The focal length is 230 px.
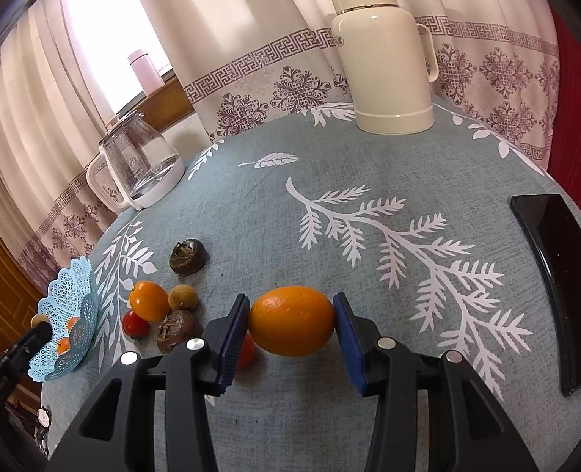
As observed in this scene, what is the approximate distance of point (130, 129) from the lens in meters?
0.344

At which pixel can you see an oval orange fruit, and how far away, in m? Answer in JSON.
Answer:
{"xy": [292, 320], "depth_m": 0.101}

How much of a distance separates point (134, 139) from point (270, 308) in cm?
45.7

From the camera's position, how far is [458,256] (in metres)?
0.129

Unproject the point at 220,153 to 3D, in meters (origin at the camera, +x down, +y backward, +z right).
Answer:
(-0.166, -0.436, -0.142)

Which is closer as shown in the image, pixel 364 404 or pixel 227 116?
pixel 364 404

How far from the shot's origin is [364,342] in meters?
0.077

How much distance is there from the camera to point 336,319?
0.107 m

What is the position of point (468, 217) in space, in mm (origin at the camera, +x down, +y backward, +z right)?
(-16, -145, 140)

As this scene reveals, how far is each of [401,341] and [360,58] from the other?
0.301m

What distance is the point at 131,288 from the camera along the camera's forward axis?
9.47 inches

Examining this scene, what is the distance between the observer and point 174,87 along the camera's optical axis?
469mm

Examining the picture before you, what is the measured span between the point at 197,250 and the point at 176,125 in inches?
20.80

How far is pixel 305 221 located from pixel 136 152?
402 millimetres

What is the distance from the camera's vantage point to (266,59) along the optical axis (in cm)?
41.5

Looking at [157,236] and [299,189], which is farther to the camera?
[157,236]

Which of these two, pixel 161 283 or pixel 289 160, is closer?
pixel 161 283

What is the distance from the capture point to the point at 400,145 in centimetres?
24.1
